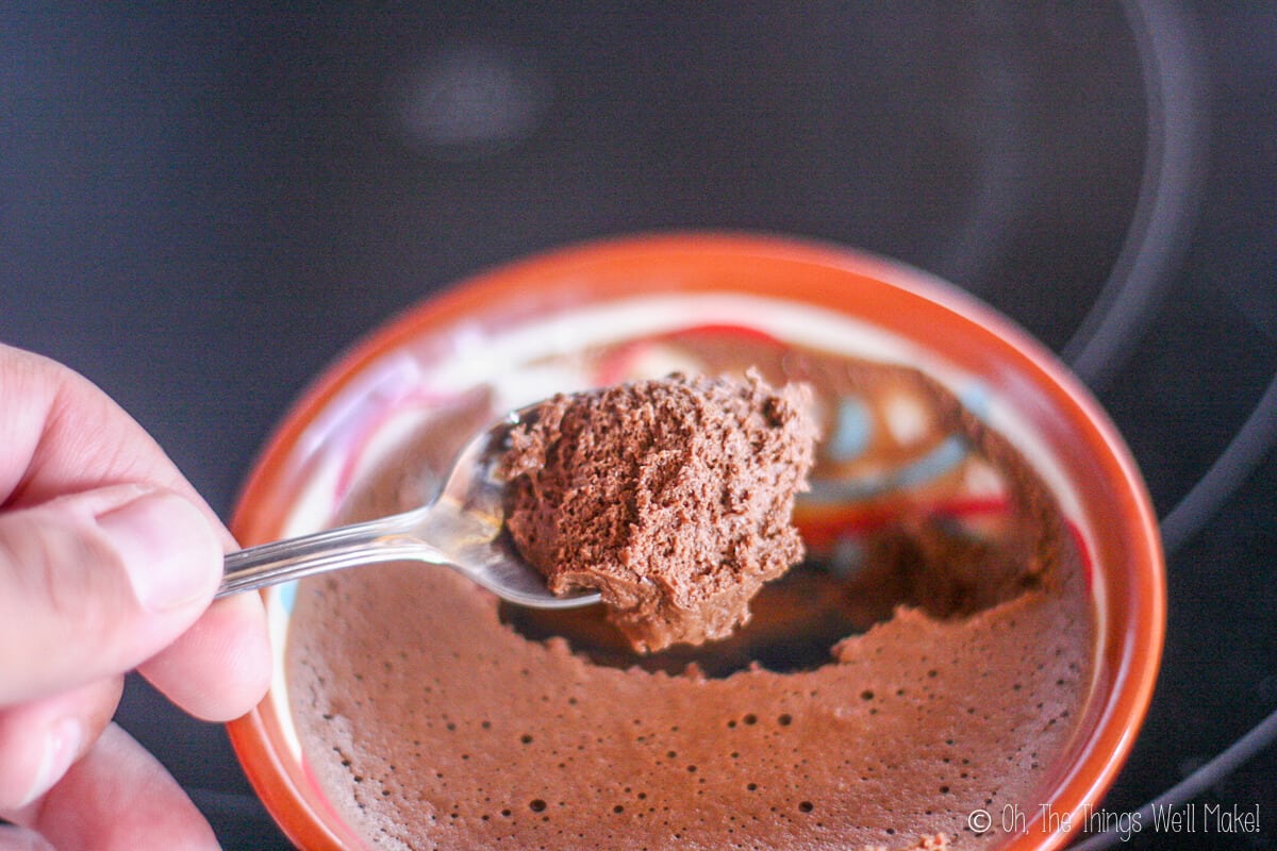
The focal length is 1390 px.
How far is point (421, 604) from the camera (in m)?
0.214
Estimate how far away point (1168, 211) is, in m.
0.262
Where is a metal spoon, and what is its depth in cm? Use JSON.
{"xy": [419, 536], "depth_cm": 19.8}
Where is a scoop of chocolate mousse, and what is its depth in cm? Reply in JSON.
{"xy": [663, 498], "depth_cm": 18.6}
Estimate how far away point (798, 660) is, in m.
0.207
